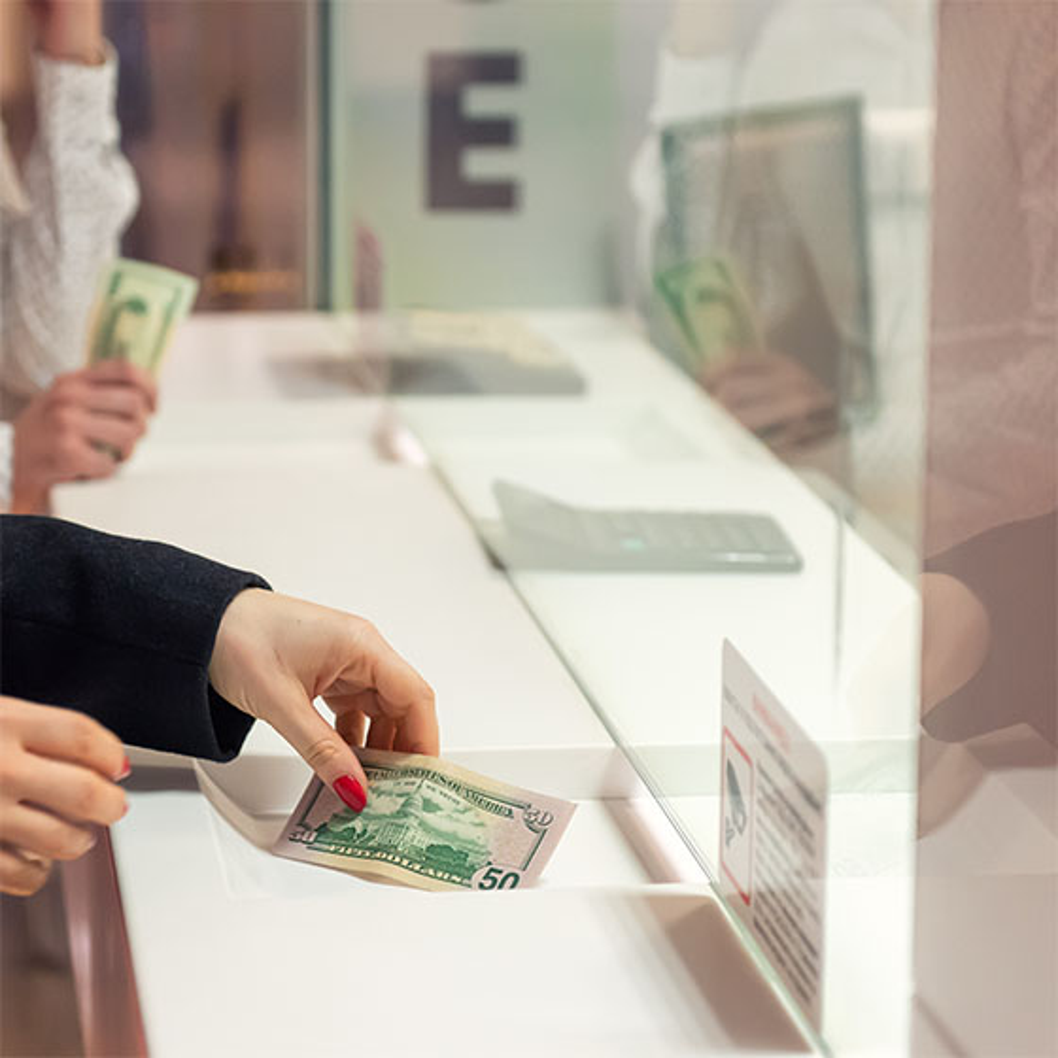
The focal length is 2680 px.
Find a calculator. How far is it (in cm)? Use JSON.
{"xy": [637, 537], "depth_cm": 155.9}
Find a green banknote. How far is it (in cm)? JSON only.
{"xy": [427, 826], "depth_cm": 129.8}
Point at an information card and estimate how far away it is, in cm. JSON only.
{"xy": [773, 828], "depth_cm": 116.7}
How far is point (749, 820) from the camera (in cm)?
120.6
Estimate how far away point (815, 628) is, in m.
1.235
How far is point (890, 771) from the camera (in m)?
1.115
